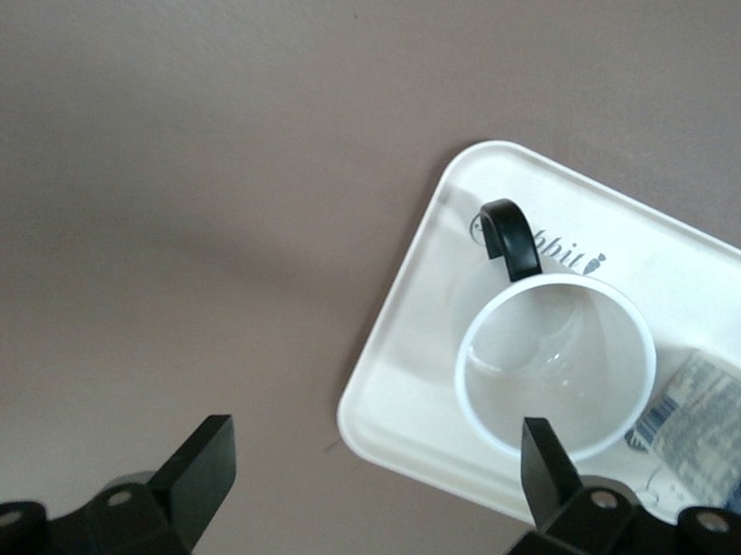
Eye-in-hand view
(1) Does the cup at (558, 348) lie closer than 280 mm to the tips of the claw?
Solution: Yes
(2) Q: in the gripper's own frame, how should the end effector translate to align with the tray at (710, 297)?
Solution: Just 203 mm right and 24 mm up.
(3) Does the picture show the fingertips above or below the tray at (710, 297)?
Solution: In the picture, the fingertips are below the tray at (710, 297).
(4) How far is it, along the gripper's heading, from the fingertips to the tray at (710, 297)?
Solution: About 150 mm.
